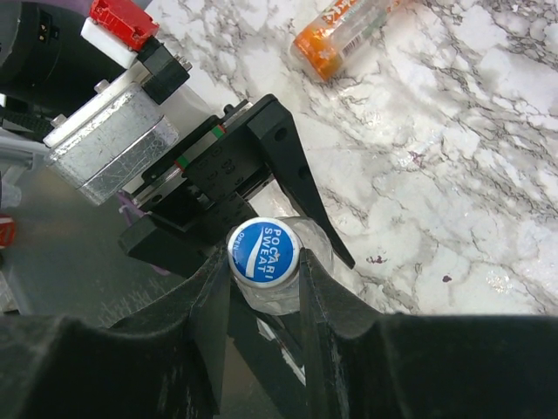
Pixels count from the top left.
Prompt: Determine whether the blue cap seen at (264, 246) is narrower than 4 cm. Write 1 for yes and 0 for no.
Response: 1

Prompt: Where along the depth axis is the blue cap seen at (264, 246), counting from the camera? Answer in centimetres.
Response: ~13.6 cm.

